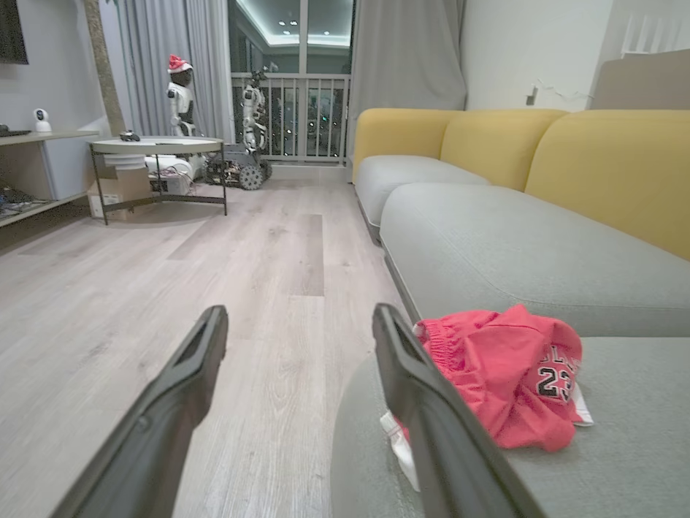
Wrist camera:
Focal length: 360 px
[INFO] depth of the surface at (653,69): 1.40 m
[INFO] the surface at (104,209) camera range: 1.97 m
[INFO] the surface at (646,14) z-depth: 1.69 m
[INFO] the surface at (541,86) depth from viewpoint: 2.18 m
[INFO] the surface at (276,343) depth from viewpoint: 1.09 m
[INFO] estimated 3D distance, the surface at (646,14) to the surface at (541,86): 0.55 m
[INFO] the surface at (170,115) depth value: 3.22 m
